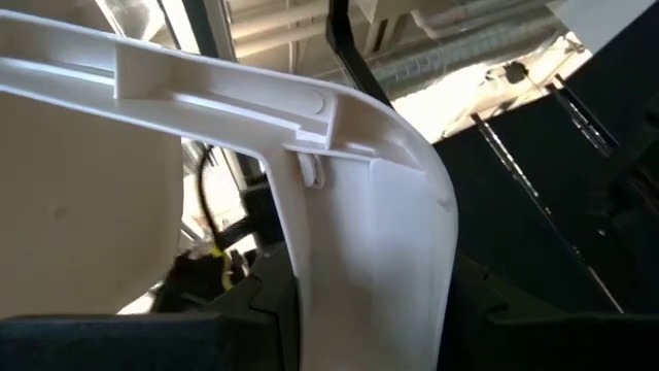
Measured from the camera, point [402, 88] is 264.5 centimeters away.
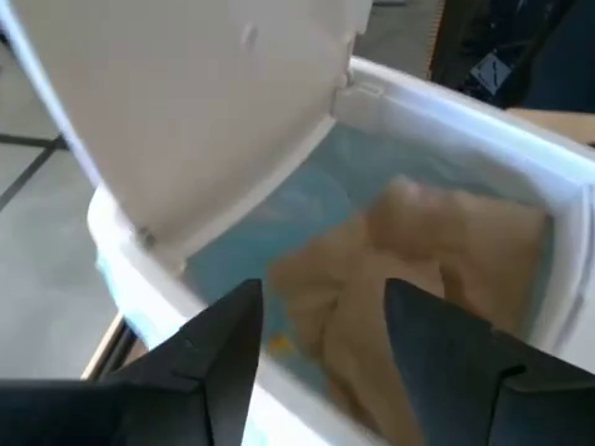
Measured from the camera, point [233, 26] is 15.7 centimeters away.
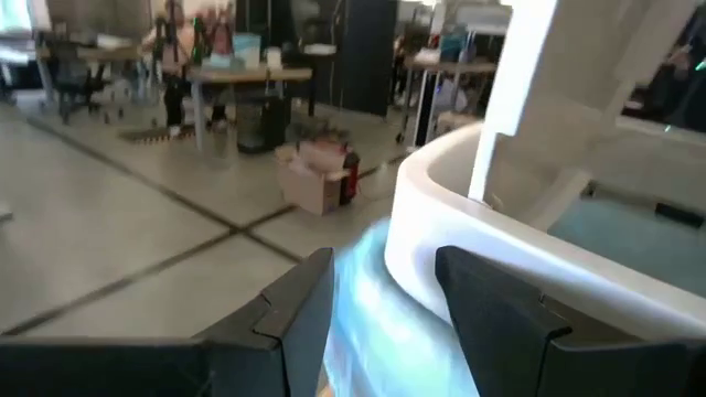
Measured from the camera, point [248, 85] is 355.1 centimeters away.
